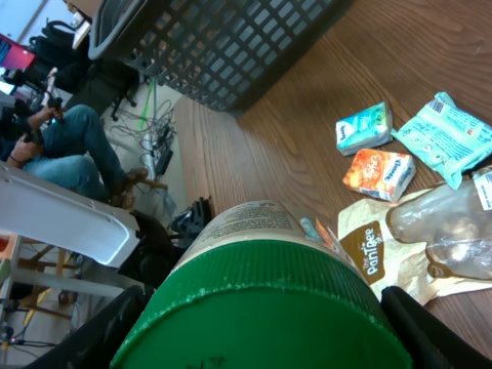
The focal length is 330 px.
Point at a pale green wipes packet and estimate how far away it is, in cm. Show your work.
Pixel: (444, 134)
Opposite edges: (429, 165), (473, 116)
Size in pixels = √((473 − 429)² + (165 − 116)²) = 66 px
Real size ≈ 6.7 cm
Distance from the camera = focal length × real size / size in pixels = 330 × 6.7 / 66 = 33.5 cm
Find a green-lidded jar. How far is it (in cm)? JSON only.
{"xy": [263, 302], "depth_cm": 6.4}
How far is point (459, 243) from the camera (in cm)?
30.2
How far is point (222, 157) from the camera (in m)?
0.671
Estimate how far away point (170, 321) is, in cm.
6.4
